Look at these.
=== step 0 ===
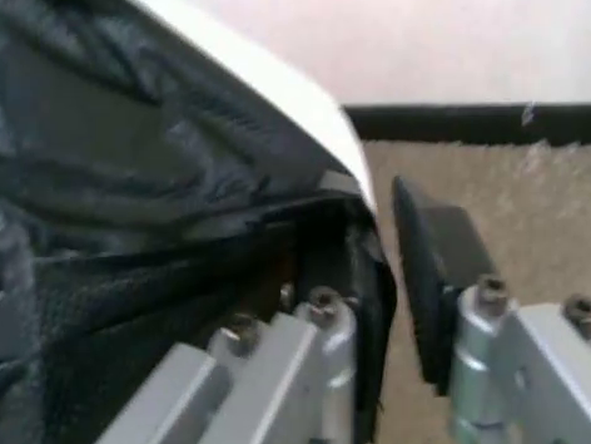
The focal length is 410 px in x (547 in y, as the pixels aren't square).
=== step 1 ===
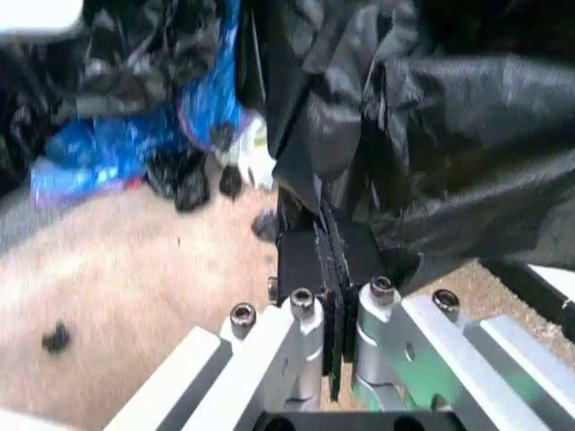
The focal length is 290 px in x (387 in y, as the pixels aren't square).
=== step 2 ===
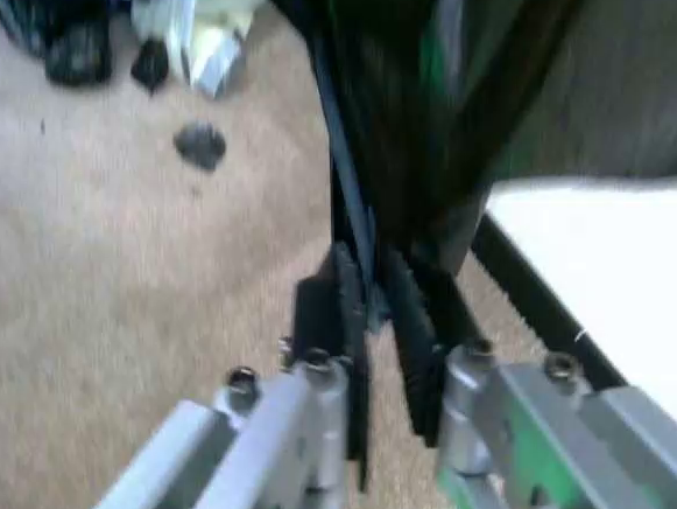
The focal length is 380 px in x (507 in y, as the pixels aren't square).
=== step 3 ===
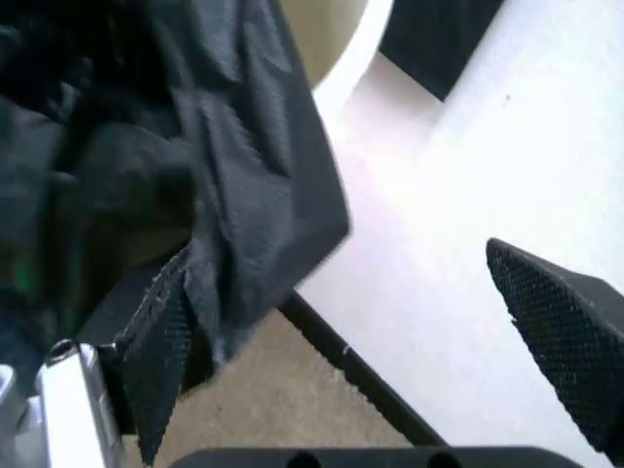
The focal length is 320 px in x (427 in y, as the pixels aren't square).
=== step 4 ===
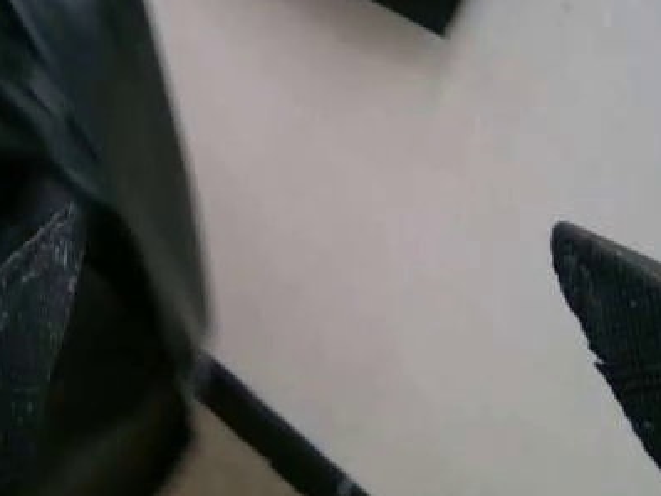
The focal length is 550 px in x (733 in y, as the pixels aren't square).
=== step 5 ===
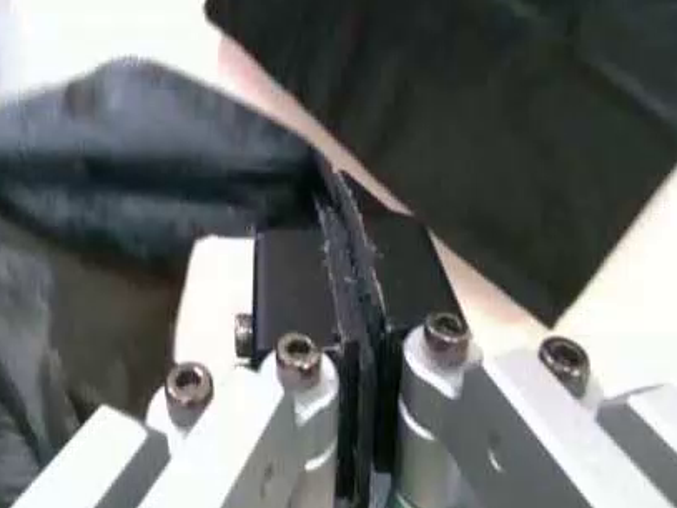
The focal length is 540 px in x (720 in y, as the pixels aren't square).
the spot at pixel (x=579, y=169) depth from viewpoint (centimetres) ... 32
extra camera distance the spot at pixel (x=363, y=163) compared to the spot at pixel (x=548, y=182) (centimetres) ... 5
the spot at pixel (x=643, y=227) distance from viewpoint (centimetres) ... 34
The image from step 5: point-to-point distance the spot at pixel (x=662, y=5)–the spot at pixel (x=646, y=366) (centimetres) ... 16
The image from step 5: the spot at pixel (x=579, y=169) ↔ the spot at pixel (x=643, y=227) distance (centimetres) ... 5
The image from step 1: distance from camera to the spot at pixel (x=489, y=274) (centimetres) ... 56
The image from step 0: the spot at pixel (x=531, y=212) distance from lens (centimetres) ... 46
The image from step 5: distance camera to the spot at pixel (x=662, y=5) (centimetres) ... 29
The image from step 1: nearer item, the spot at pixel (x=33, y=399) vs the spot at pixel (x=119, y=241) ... spot at pixel (x=33, y=399)
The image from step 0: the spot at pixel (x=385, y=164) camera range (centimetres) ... 56
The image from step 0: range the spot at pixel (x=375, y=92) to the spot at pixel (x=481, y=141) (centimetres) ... 15
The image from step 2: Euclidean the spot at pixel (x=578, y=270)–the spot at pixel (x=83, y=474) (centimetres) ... 55
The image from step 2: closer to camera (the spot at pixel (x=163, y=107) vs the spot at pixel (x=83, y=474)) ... spot at pixel (x=83, y=474)
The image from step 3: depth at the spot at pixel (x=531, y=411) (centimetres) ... 47
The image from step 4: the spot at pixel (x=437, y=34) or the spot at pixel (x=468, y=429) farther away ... spot at pixel (x=468, y=429)
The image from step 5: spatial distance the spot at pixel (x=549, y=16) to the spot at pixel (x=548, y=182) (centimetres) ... 7
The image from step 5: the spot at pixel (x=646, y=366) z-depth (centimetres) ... 36
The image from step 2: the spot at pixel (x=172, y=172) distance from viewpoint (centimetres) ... 46
